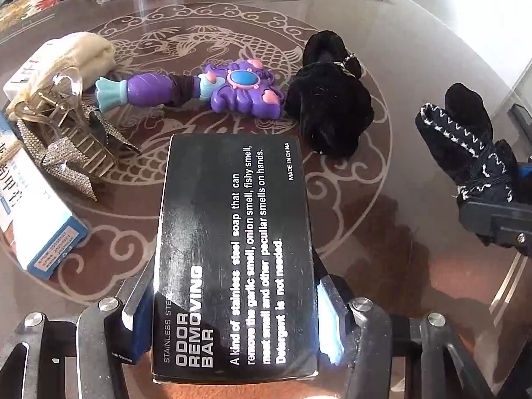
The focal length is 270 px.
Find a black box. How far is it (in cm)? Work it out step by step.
Location: (233, 238)
Edges: (155, 258), (312, 258)
Apparent size = 312 - 155 = 157 px
True size ~ 5.6 cm
Depth = focal length * true size / apparent size = 270 * 5.6 / 157 = 9.6 cm
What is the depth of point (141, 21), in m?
0.257
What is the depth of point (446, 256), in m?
0.133
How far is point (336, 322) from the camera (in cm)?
7.0
